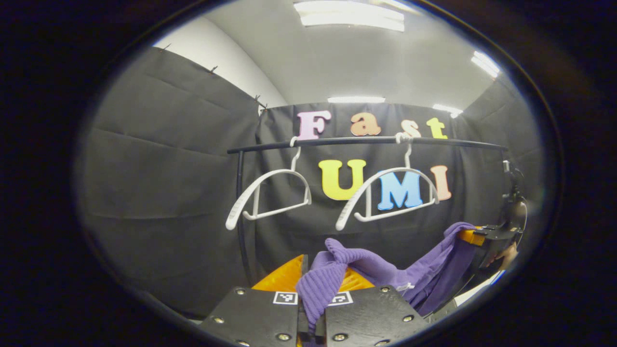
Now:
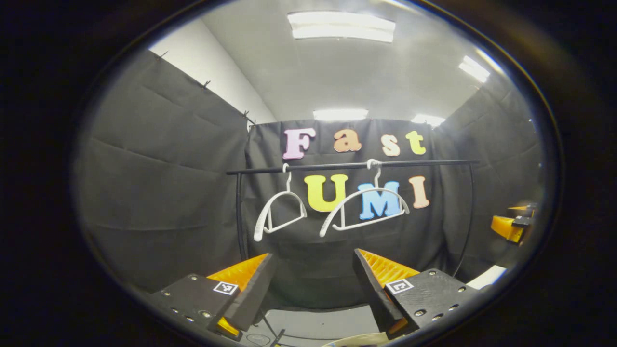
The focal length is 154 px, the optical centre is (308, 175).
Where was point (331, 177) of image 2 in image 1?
[348, 162]
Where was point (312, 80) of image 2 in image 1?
[326, 66]
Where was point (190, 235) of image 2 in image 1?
[191, 223]
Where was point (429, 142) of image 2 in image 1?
[451, 130]
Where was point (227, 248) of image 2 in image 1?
[233, 238]
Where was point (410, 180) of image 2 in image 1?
[432, 169]
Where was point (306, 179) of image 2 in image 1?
[321, 164]
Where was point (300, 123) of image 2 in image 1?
[314, 106]
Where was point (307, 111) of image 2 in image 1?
[321, 95]
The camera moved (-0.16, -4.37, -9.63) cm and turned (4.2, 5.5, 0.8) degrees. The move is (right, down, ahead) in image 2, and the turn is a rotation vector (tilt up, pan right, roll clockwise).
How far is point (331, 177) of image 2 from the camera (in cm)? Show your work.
Same point in image 1: (348, 162)
Lens distortion: small
Without the rotation = (348, 162) rotated by (-4.2, -5.5, -0.8) degrees = (332, 173)
Disparity in y = 173 − 177 = -4 px, too small to triangulate
Depth ≈ 116.2 cm
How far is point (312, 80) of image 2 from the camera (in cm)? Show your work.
Same point in image 1: (326, 66)
Lens distortion: too large to triangulate
Depth ≈ 203.5 cm
